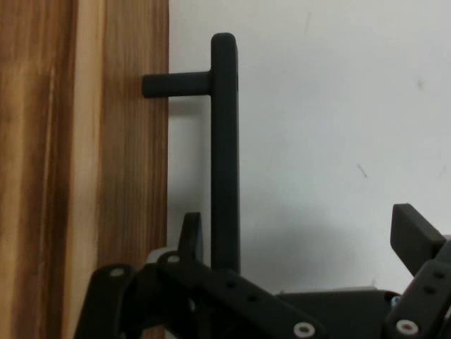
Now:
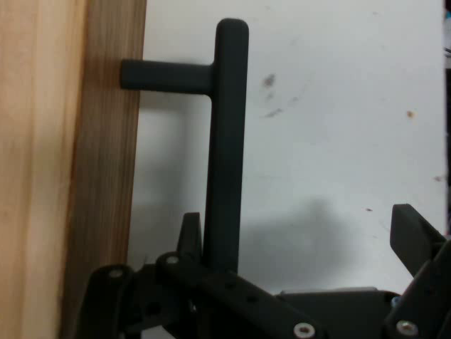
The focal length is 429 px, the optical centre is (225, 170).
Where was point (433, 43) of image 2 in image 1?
out of view
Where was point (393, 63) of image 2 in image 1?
out of view
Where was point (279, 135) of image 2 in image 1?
out of view
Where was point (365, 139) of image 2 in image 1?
out of view
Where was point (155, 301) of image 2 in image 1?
moved
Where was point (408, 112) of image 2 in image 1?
out of view
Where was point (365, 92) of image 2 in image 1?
out of view
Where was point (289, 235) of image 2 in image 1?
out of view
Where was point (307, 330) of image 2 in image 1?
on the gripper
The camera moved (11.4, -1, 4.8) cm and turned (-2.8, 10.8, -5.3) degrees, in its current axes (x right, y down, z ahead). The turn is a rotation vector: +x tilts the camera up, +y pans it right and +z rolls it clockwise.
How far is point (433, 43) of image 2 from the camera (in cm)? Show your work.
Same point in image 1: out of view, so can't triangulate
Depth ≈ 26.3 cm
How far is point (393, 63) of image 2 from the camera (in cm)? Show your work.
Same point in image 1: out of view, so can't triangulate
Depth ≈ 26.0 cm
